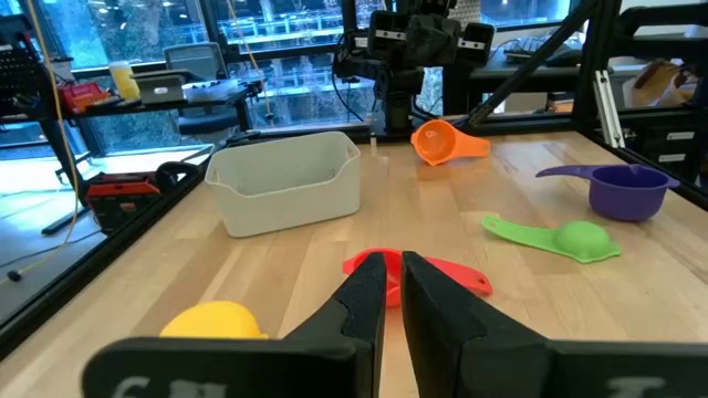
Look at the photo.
Nearer to camera: the point at column 144, row 55, or the point at column 82, row 113? The nearer one is the point at column 82, row 113.
What distance is the point at column 487, row 126 from the camera at (centimetres)? Depth: 72.4 cm.
depth of the point at column 530, row 35
(in centimetres) Looks like 116.4 cm.
From the camera's point of view, how much farther is the point at column 83, row 21 than the point at column 487, row 190 (centimetres)? 256.7 cm, approximately.
